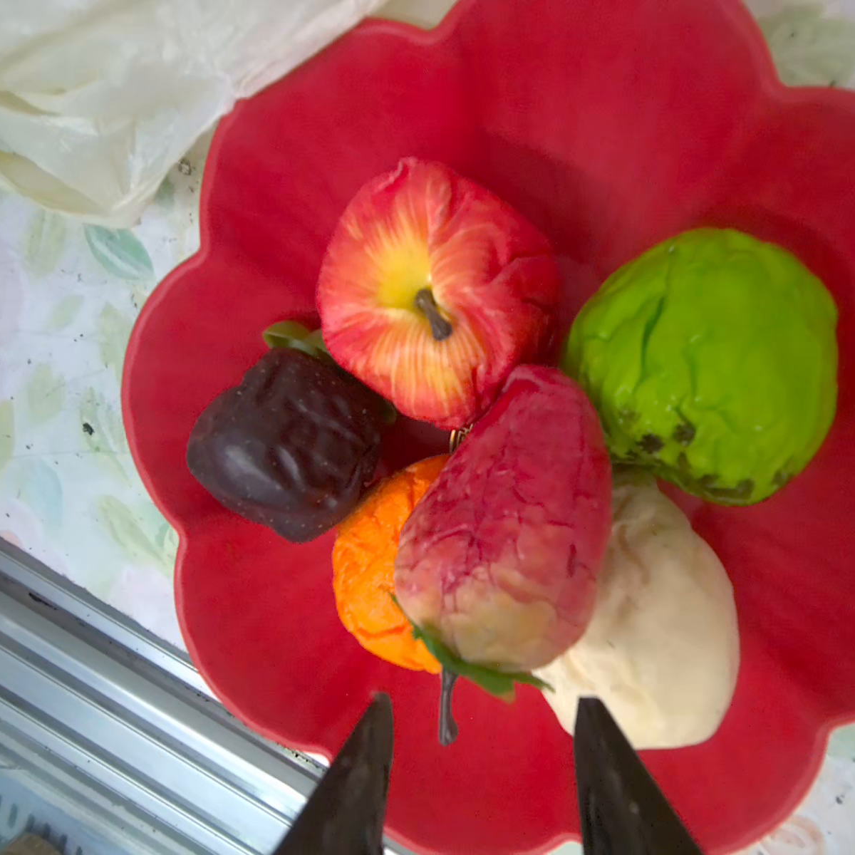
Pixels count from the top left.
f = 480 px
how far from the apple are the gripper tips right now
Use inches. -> 3.6
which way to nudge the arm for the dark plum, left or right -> left
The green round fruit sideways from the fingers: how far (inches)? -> right by 2.0
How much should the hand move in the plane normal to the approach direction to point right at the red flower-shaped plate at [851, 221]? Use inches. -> right by 3.8, up by 3.2
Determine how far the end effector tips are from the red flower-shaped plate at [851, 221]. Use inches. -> 5.8
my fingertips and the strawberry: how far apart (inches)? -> 1.5
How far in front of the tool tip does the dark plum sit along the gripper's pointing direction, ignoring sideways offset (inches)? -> 2.4
